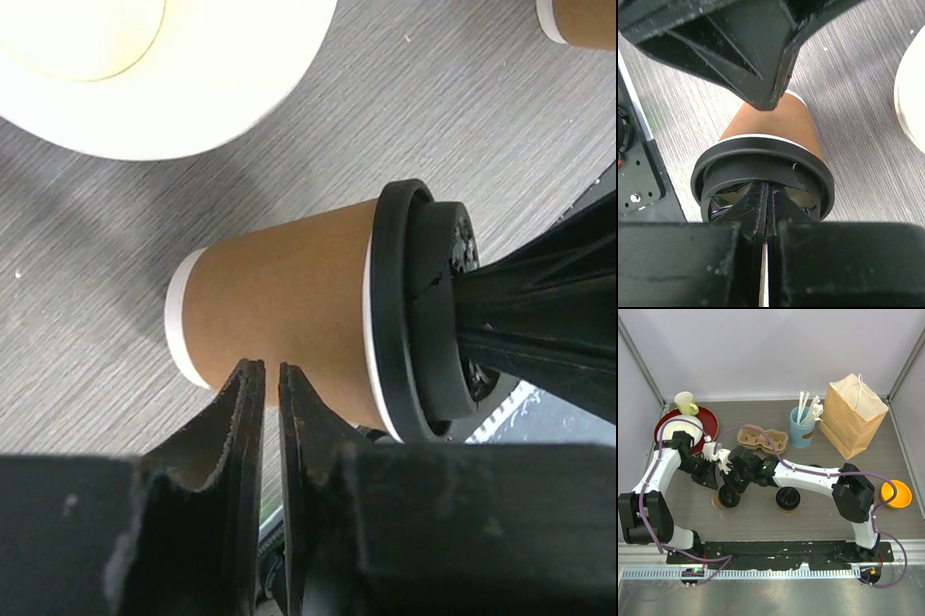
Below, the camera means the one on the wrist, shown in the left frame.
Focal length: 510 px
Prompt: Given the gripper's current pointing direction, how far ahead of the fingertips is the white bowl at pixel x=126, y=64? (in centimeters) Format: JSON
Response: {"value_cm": 9.1}

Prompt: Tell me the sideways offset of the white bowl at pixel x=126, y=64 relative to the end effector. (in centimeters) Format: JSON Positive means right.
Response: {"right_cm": -4.8}

